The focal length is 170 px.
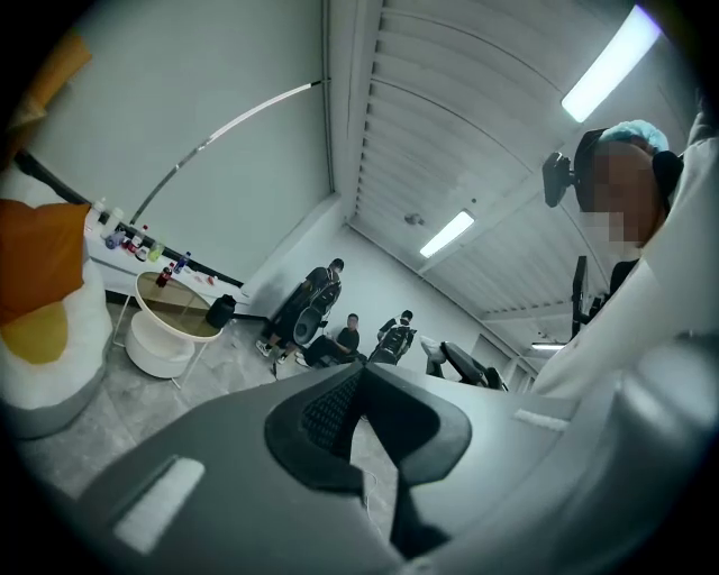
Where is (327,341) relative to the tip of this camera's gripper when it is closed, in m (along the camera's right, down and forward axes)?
(-0.585, 0.946, 2.626)

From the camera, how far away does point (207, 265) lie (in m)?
1.391

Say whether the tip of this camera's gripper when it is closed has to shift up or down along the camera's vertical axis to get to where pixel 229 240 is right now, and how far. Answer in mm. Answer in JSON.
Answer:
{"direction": "up", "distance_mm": 498}

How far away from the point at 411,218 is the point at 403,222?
730 millimetres

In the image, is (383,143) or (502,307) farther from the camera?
(502,307)

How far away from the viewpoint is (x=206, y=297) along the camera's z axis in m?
1.364

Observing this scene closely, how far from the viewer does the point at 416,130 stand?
1383 mm

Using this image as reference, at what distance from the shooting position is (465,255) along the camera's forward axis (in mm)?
2496

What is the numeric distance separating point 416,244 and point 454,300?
5.115ft

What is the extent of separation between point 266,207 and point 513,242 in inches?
119.99

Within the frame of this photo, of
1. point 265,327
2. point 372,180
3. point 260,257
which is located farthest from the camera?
point 265,327

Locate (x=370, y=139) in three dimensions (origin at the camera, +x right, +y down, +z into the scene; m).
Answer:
(0.108, -1.836, 1.791)

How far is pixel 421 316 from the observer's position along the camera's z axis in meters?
3.398

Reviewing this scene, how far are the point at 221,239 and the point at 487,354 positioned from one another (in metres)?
5.456

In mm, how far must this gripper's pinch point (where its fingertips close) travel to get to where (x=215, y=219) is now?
1836

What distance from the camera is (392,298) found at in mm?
3418

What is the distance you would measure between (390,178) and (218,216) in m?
2.149

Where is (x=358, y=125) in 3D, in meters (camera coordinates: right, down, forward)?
(-0.034, -1.889, 1.593)

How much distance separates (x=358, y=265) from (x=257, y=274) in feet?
6.347

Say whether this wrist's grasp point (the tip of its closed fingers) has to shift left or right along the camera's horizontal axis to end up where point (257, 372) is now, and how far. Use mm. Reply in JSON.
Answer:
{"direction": "left", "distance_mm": 1079}

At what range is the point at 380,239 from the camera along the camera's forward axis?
360.0 cm

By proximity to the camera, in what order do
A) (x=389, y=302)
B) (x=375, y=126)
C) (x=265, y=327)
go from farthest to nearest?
(x=389, y=302), (x=265, y=327), (x=375, y=126)

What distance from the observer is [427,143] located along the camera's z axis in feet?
4.716

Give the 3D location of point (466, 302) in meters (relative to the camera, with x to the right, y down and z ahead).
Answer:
(2.388, 0.453, 3.488)

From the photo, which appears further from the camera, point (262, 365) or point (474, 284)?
point (474, 284)

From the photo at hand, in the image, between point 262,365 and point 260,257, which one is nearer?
point 262,365

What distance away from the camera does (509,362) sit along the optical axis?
3552mm
